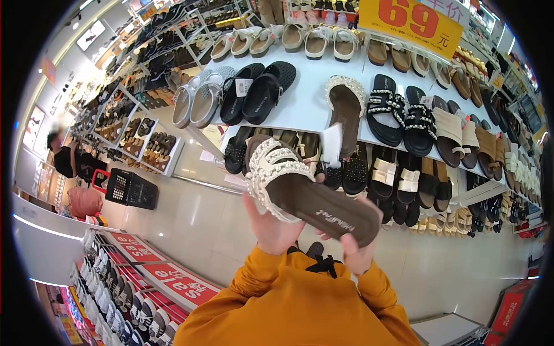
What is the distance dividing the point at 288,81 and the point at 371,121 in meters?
0.231

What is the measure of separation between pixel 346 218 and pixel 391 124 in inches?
10.11

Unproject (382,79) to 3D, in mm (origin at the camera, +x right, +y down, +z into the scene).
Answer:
(283, -291, 389)

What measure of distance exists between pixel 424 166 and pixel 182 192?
214.5 cm

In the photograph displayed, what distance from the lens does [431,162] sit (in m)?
0.577

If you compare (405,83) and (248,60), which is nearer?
(405,83)

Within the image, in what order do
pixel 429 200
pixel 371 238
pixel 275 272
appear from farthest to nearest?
pixel 429 200
pixel 275 272
pixel 371 238

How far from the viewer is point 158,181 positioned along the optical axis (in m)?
1.793

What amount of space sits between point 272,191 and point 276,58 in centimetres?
47.0

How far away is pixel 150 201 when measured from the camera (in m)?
1.627

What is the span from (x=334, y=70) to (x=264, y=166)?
1.367ft

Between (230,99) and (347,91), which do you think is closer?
(347,91)

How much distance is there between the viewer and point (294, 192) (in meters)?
0.259

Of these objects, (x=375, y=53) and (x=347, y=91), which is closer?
(x=347, y=91)

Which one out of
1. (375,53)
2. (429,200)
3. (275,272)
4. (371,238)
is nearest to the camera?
(371,238)

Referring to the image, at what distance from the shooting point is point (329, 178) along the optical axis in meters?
0.616

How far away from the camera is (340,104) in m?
0.373

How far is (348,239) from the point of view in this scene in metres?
0.219

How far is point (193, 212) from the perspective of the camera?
177.1 cm

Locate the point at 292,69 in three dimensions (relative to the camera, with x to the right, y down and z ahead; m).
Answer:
(0.024, -0.307, 0.421)

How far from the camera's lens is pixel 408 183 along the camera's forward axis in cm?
53.8

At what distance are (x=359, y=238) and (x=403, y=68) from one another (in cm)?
54.6

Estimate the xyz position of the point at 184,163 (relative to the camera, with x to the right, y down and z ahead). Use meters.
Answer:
(-1.206, -0.206, 1.924)
